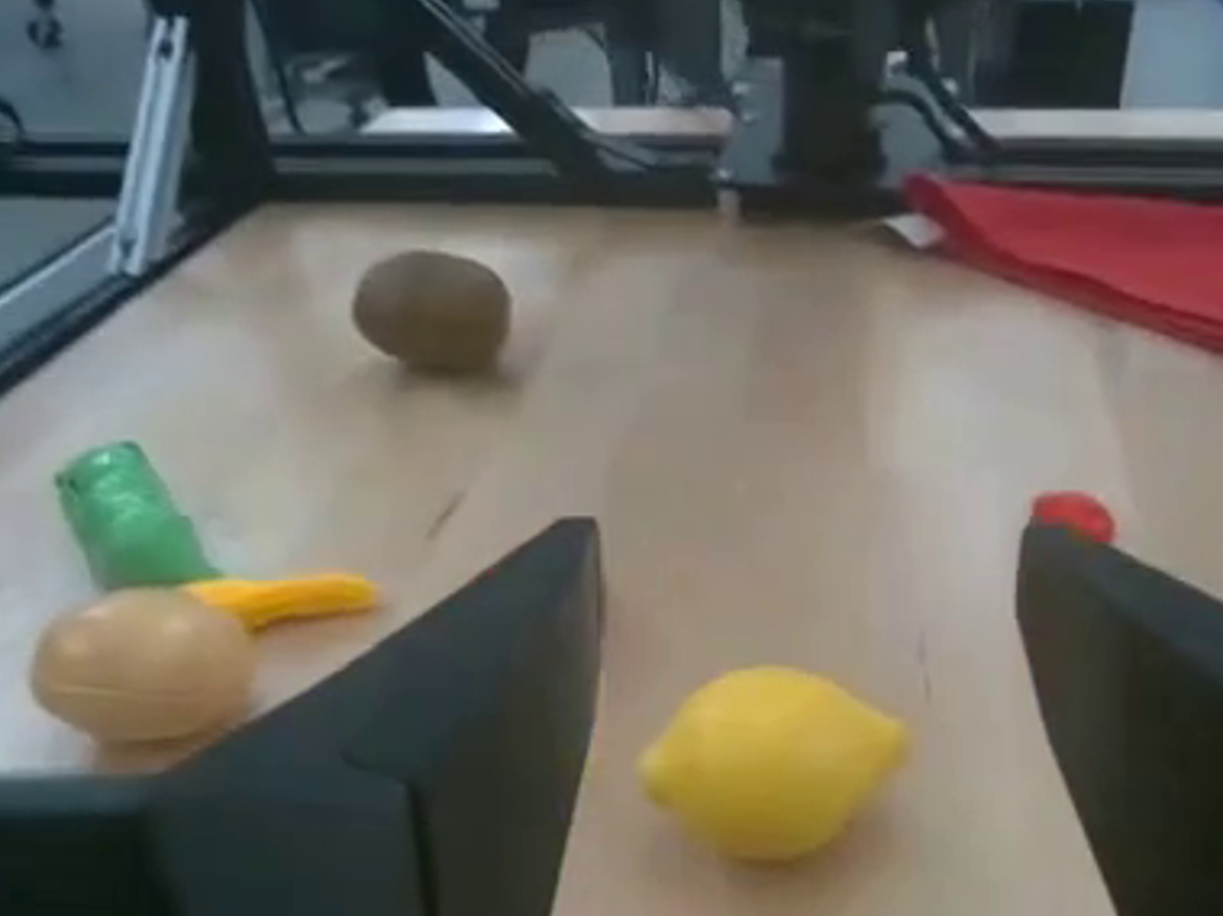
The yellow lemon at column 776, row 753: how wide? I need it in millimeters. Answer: 44 millimeters
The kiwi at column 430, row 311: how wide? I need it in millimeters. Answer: 65 millimeters
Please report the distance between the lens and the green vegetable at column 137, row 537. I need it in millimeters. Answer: 330 millimeters
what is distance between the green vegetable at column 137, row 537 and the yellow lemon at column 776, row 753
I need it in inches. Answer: 8.7 inches
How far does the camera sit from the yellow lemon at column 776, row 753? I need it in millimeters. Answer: 233 millimeters
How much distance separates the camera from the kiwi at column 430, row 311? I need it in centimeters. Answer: 43.3 centimeters
